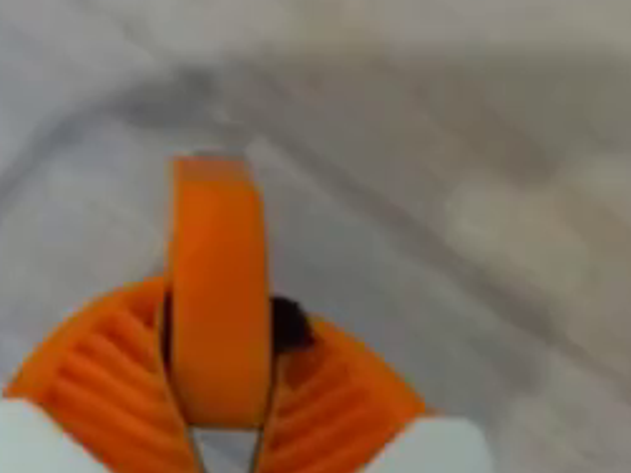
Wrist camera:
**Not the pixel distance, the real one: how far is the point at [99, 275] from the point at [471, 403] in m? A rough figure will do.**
The distance is about 0.13 m.

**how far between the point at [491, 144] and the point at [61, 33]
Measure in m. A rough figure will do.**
They're about 0.13 m apart.

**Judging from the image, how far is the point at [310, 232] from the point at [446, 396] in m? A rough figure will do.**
roughly 0.07 m

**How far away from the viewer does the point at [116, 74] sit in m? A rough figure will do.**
The point at [116, 74] sits about 0.27 m away.

